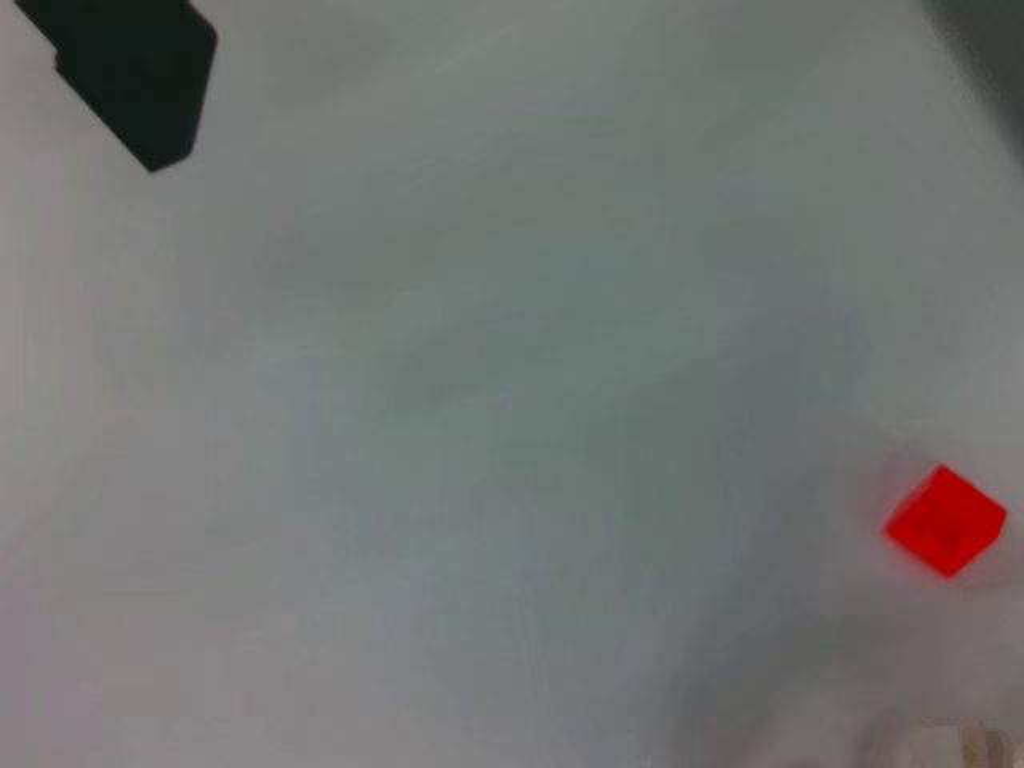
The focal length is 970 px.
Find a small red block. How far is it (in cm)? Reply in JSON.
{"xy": [948, 524], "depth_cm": 19.9}
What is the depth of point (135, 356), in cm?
23.0
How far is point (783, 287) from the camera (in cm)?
22.1
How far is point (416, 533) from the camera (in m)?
0.214
